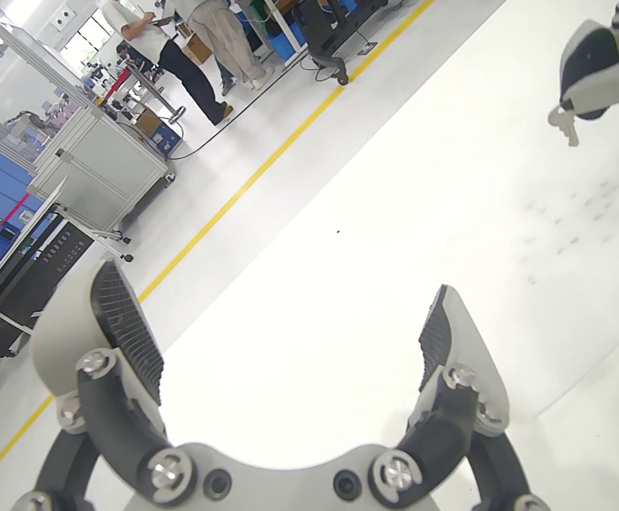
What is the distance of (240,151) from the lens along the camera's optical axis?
2.564 m

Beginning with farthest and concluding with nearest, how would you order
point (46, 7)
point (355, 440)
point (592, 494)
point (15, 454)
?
1. point (46, 7)
2. point (15, 454)
3. point (355, 440)
4. point (592, 494)

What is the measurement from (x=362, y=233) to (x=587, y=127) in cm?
26.0

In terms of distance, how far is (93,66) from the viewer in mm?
4799

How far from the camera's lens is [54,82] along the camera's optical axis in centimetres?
234.4

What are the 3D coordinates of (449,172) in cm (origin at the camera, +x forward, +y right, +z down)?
(38.9, 16.9, -10.1)

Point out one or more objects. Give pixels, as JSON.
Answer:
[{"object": "thin key", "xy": [566, 125]}]

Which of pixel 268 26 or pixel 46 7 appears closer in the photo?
pixel 268 26

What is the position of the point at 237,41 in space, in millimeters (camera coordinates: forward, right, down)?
(2718, -633, -1889)

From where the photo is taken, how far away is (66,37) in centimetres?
451.4

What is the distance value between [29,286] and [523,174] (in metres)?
3.384

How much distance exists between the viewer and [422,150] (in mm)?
431

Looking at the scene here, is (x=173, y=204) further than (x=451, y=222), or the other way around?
(x=173, y=204)

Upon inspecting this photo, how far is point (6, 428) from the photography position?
7.654ft

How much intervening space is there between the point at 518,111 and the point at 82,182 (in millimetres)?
3393

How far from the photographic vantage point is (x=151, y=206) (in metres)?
3.053

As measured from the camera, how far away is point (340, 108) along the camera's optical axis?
203.7 cm

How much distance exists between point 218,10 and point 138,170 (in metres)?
1.582
